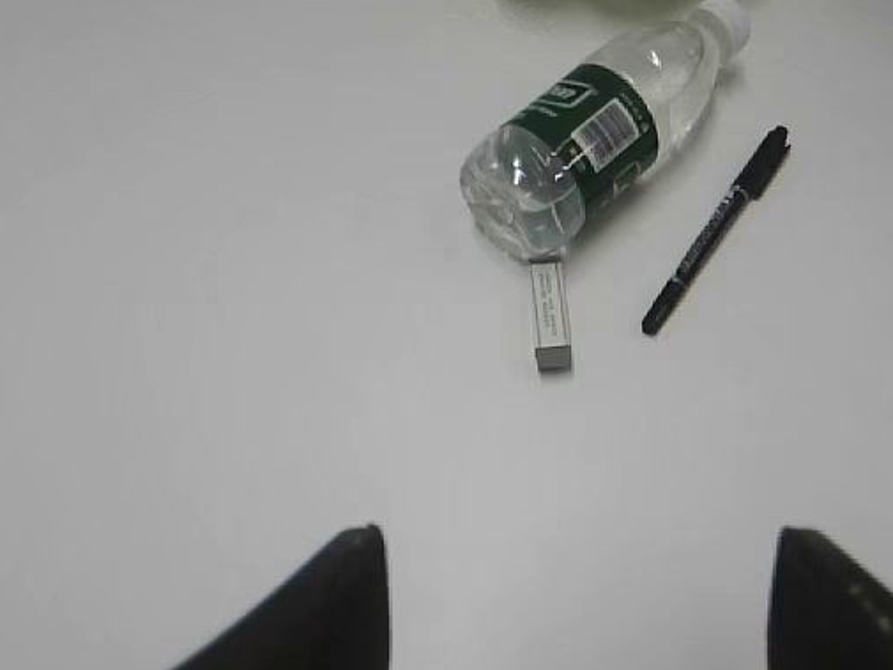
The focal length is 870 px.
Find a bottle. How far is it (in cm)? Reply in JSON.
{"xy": [605, 128], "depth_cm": 36.4}
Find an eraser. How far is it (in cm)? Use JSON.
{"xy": [547, 274], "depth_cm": 38.4}
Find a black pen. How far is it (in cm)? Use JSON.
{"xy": [752, 184], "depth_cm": 41.4}
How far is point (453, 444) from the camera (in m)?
0.354
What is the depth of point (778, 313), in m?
0.386
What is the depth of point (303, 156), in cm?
44.0
